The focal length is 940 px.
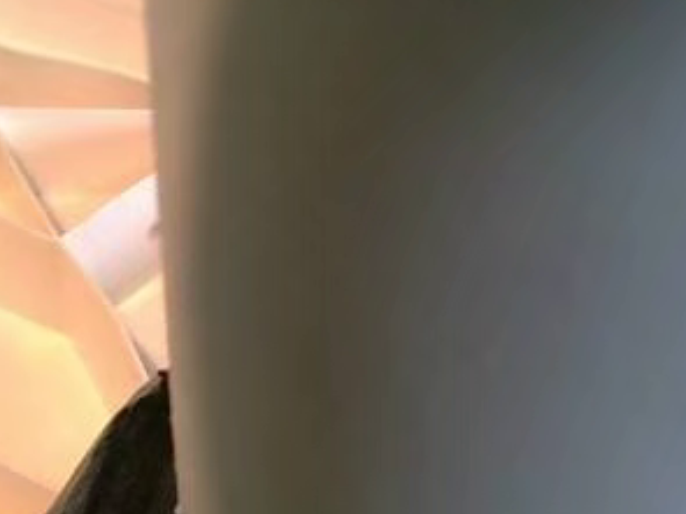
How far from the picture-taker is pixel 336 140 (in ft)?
0.170

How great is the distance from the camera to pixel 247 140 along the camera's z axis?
5.5 cm

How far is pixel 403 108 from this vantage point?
50 millimetres

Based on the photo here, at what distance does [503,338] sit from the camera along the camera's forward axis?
0.172 feet

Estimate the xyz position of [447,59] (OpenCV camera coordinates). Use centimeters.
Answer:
(0.5, -1.0, 4.8)

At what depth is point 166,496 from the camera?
69 mm

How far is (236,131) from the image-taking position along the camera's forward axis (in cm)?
5.6

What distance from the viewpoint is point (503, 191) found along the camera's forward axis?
50mm

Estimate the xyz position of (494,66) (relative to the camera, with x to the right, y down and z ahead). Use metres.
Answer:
(0.008, -0.010, 0.048)

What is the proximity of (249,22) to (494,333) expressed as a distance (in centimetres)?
2.2

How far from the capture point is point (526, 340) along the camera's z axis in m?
0.052

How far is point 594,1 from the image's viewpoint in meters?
0.046

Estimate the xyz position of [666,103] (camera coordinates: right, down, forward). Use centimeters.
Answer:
(1.6, -0.8, 4.7)
